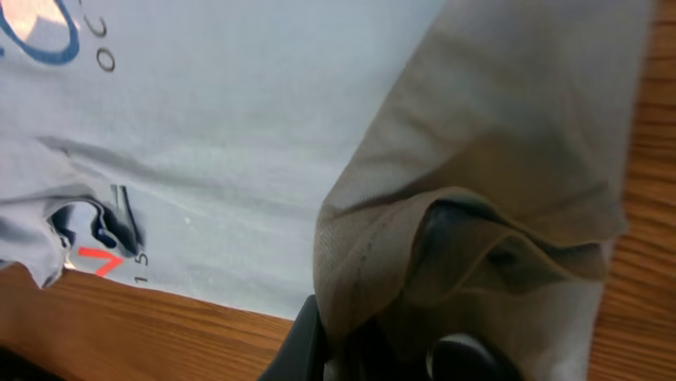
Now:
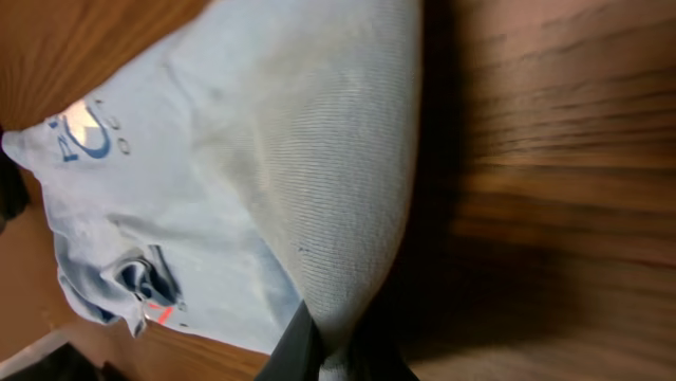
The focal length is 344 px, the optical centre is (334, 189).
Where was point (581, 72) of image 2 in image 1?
out of view
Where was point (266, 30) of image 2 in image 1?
out of view
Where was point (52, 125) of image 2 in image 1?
out of view
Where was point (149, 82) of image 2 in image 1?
out of view
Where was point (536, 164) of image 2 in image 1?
out of view
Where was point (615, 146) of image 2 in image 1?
out of view
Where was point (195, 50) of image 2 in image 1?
out of view
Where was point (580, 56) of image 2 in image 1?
out of view
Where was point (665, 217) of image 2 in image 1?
out of view
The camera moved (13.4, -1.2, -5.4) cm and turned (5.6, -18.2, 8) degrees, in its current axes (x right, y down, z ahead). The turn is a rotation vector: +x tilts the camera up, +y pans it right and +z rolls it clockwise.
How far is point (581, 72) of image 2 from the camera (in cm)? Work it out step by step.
In image 1: out of view, so can't triangulate
Estimated depth ≈ 9.4 cm
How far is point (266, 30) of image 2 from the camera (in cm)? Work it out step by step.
In image 1: out of view, so can't triangulate
Estimated depth ≈ 14.7 cm
